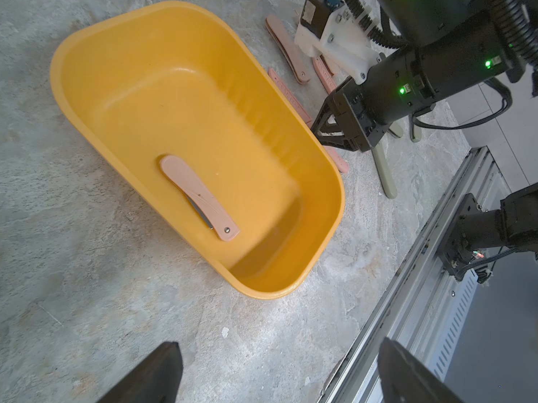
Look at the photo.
(1) How much approach distance remains between the fingertips and the yellow storage box near (x=57, y=59)? Answer in mm. Answer in JSON.
Solution: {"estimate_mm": 123}
(2) In image terms, is the yellow storage box near (x=57, y=59) left of the end effector? Answer in JSON.
Solution: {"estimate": true}
